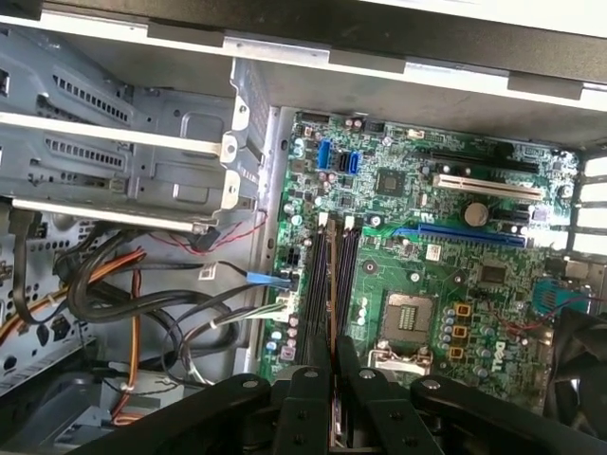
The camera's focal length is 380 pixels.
Input: Determine whether the spot at x=585, y=375 or the spot at x=25, y=121 is closer to the camera.
Output: Should be the spot at x=25, y=121.
Input: how far between the open socket at x=409, y=317 and the spot at x=72, y=405
Output: I'd say 26.5 centimeters.
Input: how much further is the open socket at x=409, y=317 than the spot at x=43, y=100 from the cam
Output: The open socket at x=409, y=317 is 10.9 centimeters farther back.
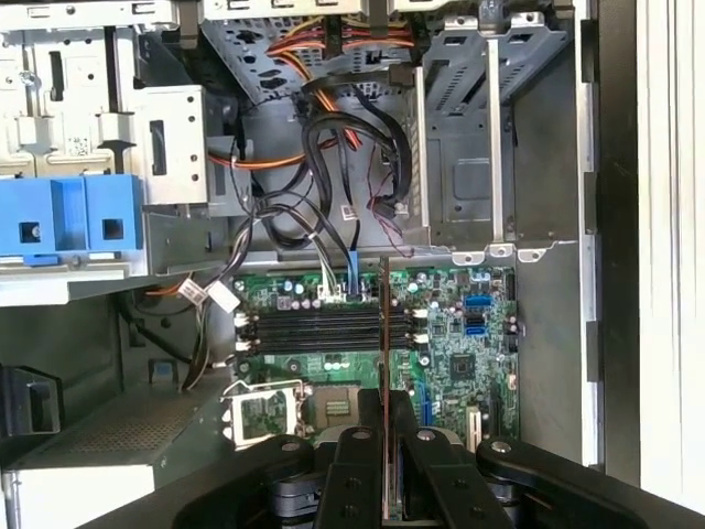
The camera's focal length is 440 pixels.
Input: Determine whether the spot at x=162, y=72 or the spot at x=521, y=371 is closer to the camera.
Output: Should be the spot at x=162, y=72.
Input: how far between the bare processor socket at x=266, y=411 and the spot at x=162, y=72
Output: I'd say 27.6 centimeters.
